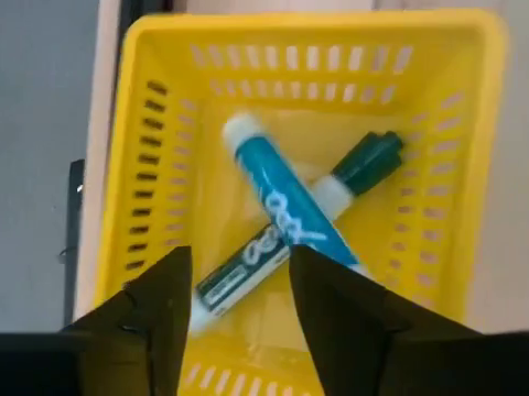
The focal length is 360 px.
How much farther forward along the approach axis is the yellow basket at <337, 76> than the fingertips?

4.1 cm

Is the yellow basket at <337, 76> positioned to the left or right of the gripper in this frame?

right

